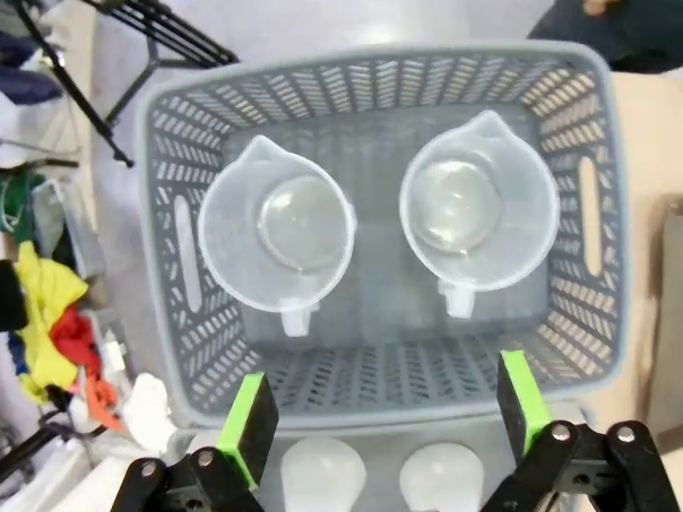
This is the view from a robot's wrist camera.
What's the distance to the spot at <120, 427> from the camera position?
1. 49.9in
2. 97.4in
1

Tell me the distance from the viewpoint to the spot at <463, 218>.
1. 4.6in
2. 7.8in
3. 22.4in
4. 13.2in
4

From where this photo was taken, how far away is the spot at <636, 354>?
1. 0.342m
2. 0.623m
1

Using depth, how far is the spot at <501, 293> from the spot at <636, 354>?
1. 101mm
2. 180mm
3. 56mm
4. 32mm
2

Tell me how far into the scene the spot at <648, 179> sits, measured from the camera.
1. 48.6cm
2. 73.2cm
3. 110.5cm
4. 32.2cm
4

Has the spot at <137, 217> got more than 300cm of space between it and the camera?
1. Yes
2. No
2

